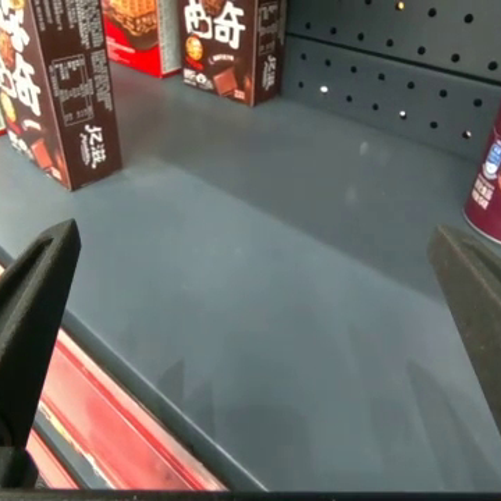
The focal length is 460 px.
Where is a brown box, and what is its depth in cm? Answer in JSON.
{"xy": [231, 28], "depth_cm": 41.7}
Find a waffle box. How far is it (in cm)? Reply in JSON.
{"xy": [42, 36], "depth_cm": 26.5}
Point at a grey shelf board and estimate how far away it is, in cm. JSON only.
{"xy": [259, 312], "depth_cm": 25.2}
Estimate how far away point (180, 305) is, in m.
0.254
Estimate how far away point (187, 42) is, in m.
0.457
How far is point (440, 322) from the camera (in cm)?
24.5
